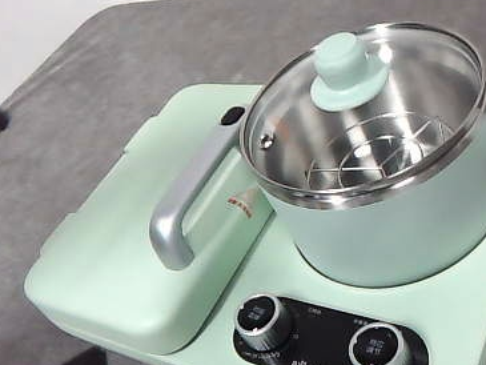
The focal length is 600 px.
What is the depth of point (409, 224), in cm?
34.4
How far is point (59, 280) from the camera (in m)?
0.461
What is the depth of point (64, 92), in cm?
89.0
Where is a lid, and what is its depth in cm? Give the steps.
Position in the image: (370, 112)
Edges: (250, 165), (479, 61)
Span in pixels = √((479 - 250)² + (165 - 61)²) = 252 px
Real span ≈ 15.3 cm
Depth = focal length × real span / span in pixels = 600 × 15.3 / 252 = 36.4 cm
